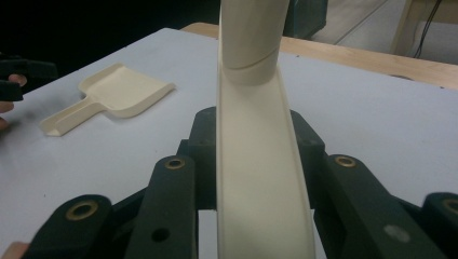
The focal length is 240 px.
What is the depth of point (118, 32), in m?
0.86
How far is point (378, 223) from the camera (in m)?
0.05
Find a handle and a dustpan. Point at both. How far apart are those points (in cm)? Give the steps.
Handle: at (57, 124), depth ≈ 33.8 cm
Dustpan: at (121, 91), depth ≈ 41.3 cm
Difference in the image plane ≈ 8.5 cm
Depth difference = 41.3 − 33.8 = 7.5 cm
Straight-line distance = √(difference in the image plane² + depth difference²) = √(8.5² + 7.5²) = 11.3 cm
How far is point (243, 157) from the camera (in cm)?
7.4
